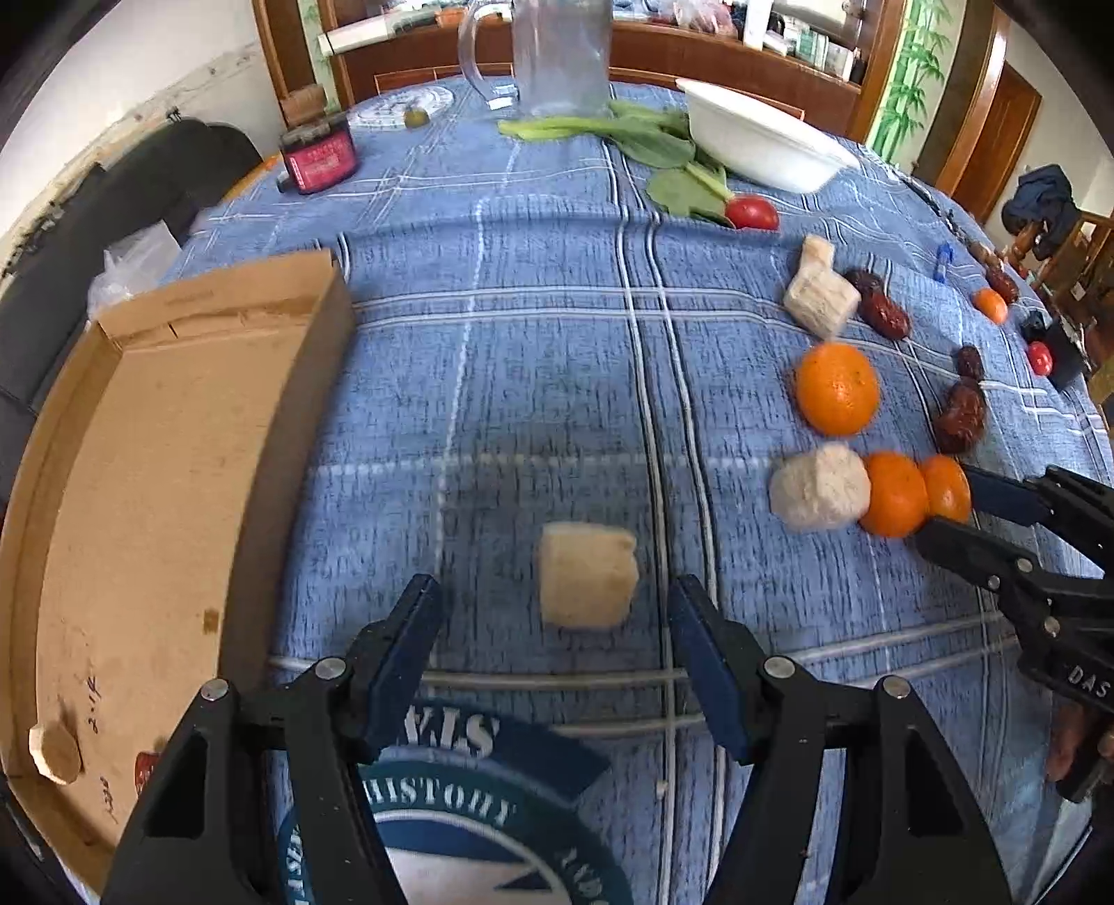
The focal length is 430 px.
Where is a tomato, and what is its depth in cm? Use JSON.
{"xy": [752, 211], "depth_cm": 18.3}
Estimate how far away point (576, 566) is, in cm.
9.9
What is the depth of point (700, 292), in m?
0.178
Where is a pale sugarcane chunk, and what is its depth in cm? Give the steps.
Pixel: (585, 564)
Edges: (587, 523), (587, 628)
Size in the image = 628 − 523 = 105 px
Physical size ≈ 2.6 cm
Depth = focal length × physical size / size in the image = 430 × 2.6 / 105 = 10.6 cm
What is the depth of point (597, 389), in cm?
15.2
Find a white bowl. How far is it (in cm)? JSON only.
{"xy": [756, 139], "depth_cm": 19.4}
